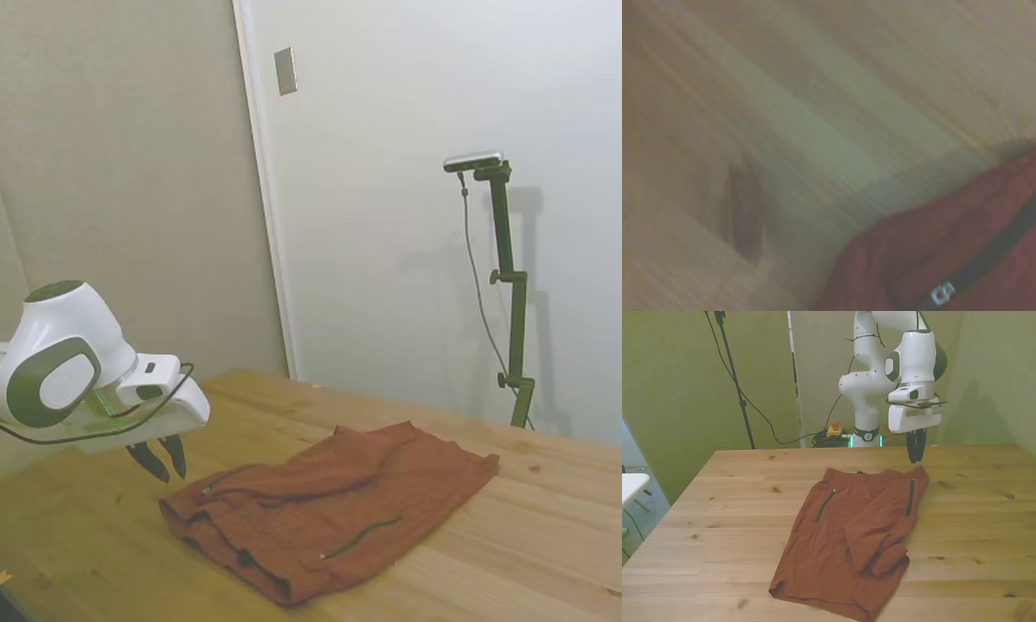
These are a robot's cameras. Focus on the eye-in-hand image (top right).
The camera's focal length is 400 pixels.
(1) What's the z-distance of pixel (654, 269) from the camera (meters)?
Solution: 0.217 m, roughly.
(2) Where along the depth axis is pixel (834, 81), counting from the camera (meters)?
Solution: It's about 0.270 m away.
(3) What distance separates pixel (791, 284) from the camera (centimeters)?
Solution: Estimated at 22.5 cm.
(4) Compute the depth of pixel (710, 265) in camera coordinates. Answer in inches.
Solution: Pixel (710, 265) sits about 8.7 in away.
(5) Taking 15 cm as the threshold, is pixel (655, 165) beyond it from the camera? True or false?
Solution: True.
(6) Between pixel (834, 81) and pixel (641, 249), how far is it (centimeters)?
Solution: roughly 15.6 cm
